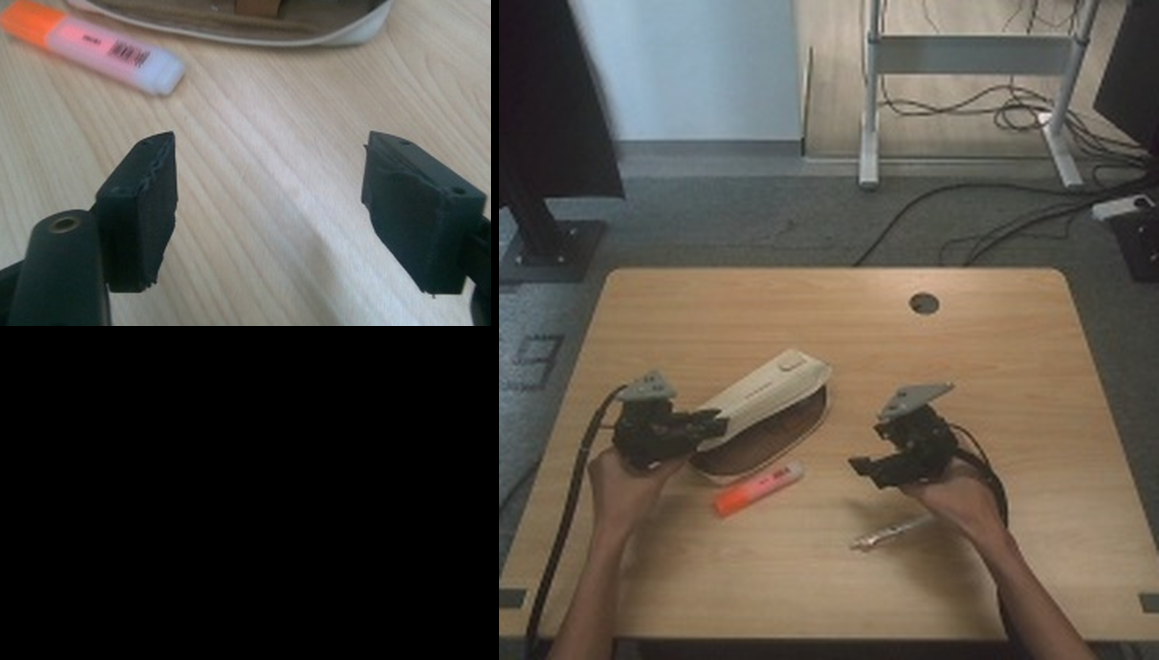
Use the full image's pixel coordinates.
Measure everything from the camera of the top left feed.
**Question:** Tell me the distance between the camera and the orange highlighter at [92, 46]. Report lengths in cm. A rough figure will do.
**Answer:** 19 cm

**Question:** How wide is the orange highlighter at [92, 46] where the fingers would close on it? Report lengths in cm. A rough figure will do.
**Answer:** 2 cm

